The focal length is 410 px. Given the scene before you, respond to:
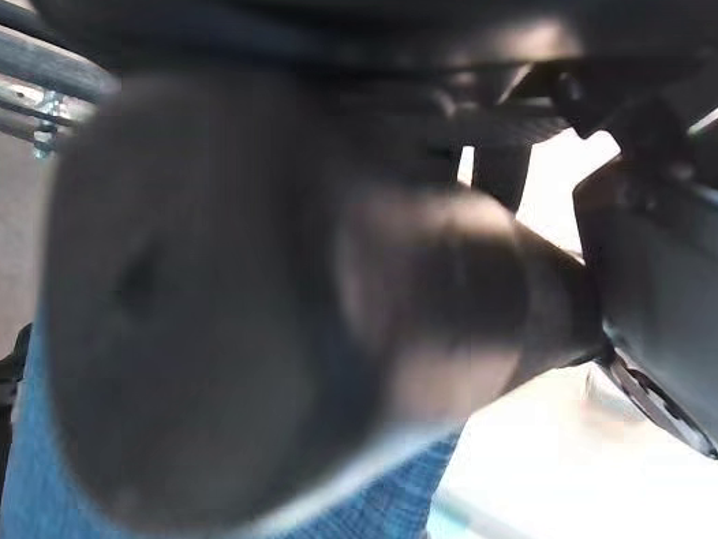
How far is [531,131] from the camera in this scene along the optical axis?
7.3 centimetres

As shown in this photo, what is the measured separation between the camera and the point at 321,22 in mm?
50

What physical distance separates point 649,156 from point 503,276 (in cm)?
3.0

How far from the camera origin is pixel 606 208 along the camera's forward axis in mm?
73

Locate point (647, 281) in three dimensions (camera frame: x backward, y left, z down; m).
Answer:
(-0.072, -0.054, 0.002)

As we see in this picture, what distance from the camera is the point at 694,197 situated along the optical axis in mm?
58

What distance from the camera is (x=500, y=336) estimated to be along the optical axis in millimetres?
73

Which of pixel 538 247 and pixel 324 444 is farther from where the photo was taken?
pixel 538 247

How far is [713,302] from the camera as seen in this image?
6.1cm

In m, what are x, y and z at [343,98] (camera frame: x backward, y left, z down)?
(-0.057, 0.002, -0.023)

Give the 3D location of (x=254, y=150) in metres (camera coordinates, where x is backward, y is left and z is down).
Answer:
(-0.051, 0.012, -0.014)

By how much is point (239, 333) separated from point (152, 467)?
0.022m

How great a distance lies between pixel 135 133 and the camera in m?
0.055

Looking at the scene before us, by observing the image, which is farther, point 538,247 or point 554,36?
point 538,247

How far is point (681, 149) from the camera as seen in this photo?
5.9cm

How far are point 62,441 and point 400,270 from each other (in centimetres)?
4.9

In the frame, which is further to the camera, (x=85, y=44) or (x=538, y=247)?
(x=538, y=247)

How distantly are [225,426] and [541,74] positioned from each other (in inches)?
2.56

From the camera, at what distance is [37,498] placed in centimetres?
25.2

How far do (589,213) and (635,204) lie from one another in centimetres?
1.2

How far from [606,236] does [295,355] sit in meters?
0.064
